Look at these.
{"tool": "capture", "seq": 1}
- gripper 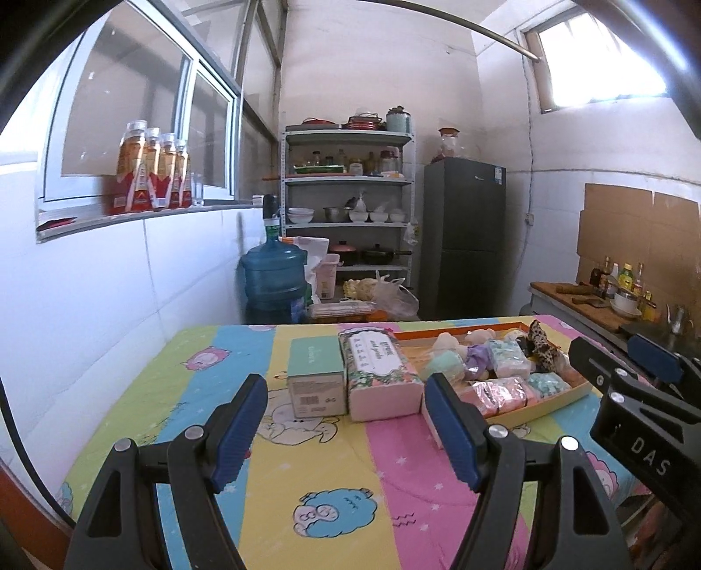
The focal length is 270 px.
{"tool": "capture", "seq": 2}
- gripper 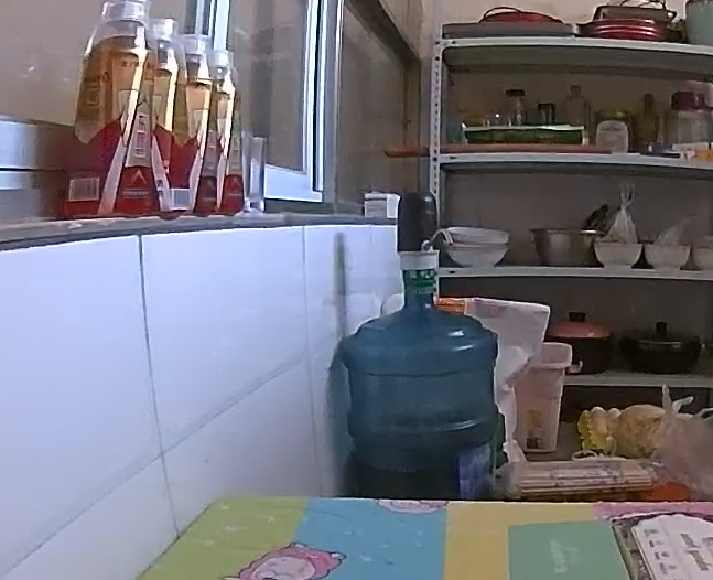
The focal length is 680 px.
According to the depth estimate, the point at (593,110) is two hundred twenty-four centimetres from the camera.
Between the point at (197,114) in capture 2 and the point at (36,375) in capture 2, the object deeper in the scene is the point at (197,114) in capture 2.
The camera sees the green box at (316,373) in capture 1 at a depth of twenty-nine centimetres.
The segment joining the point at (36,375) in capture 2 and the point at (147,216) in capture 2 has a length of nineteen centimetres.
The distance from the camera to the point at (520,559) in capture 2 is thirty-three centimetres.
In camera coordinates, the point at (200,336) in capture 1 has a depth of fifty centimetres.
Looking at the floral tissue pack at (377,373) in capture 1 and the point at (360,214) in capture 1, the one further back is the point at (360,214) in capture 1.
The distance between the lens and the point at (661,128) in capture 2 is two hundred fifteen centimetres.
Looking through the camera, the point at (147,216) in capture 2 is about fifty-seven centimetres away.
